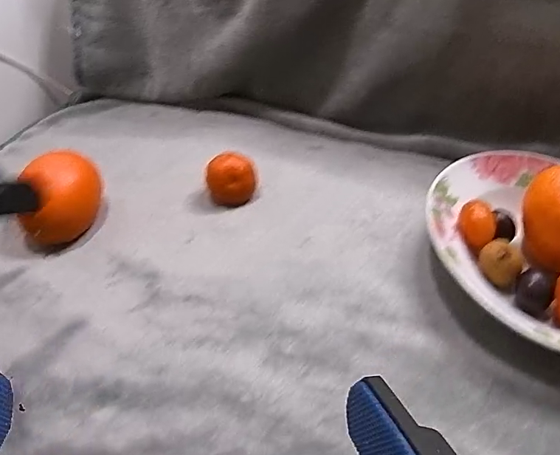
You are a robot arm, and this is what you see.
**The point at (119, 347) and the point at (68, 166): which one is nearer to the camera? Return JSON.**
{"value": "point at (119, 347)"}

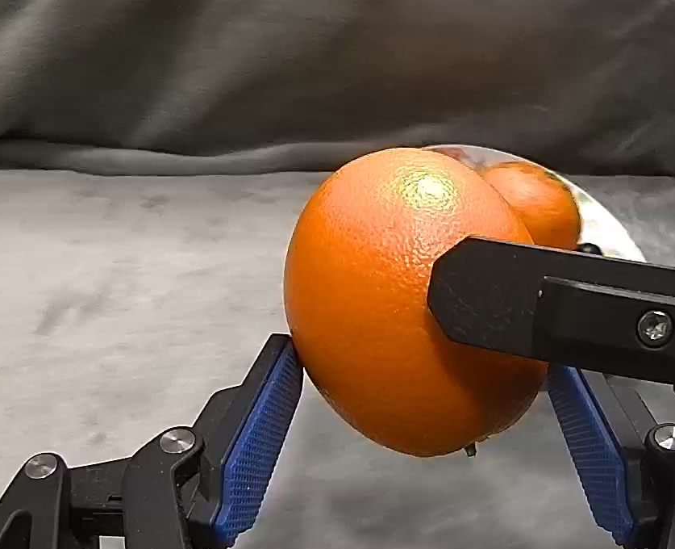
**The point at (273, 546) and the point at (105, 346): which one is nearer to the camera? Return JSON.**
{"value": "point at (273, 546)"}

